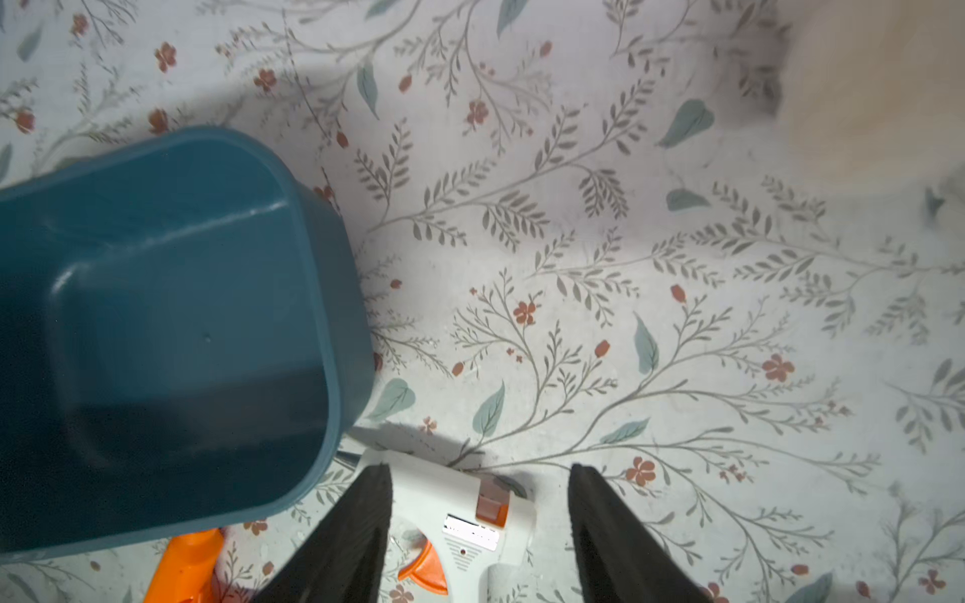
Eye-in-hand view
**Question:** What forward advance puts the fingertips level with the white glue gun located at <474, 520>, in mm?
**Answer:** Around 50 millimetres.

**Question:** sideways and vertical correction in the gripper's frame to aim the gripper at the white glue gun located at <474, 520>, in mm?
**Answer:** Left by 3 millimetres; down by 95 millimetres.

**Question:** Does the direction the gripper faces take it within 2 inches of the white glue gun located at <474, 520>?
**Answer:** No.

